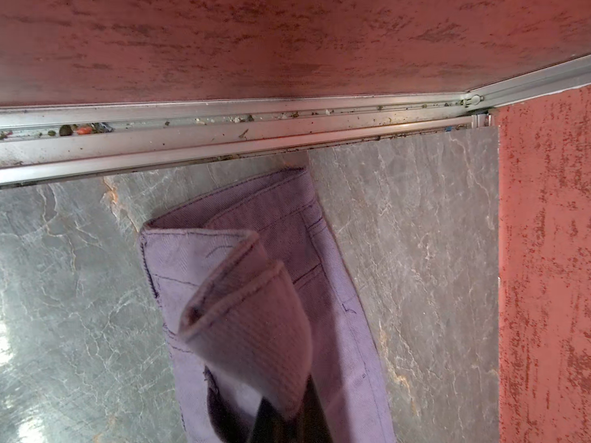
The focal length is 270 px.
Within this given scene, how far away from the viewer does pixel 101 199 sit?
0.190 meters

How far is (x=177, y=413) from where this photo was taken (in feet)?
0.746

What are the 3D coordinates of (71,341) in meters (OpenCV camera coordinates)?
(-0.158, 0.079, 0.186)

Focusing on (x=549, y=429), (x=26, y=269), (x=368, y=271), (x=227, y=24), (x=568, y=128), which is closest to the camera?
(x=227, y=24)

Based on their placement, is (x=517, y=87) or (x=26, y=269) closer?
(x=26, y=269)

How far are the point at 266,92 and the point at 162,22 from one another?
156 mm

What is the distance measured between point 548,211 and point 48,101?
0.649m

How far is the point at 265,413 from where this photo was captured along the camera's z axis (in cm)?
7.1

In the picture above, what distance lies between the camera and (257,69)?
20.8 cm

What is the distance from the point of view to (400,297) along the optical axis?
368 mm

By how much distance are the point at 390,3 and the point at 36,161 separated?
264mm

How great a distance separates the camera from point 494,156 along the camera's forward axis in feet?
1.519

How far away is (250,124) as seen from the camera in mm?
293

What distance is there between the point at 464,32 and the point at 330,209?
0.562 ft

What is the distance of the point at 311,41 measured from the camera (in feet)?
0.570

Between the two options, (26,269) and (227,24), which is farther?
(26,269)

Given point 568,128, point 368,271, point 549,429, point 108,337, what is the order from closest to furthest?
point 108,337 < point 368,271 < point 568,128 < point 549,429

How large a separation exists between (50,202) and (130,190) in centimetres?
4.7

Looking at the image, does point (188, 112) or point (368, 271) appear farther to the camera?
point (368, 271)

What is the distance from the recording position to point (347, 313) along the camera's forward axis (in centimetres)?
30.6

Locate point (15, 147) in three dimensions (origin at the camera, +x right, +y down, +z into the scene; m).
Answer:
(-0.210, -0.052, 0.200)

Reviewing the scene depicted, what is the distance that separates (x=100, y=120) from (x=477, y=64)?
1.264ft

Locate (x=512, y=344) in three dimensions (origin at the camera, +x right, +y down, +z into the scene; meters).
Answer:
(0.423, 0.225, 0.539)
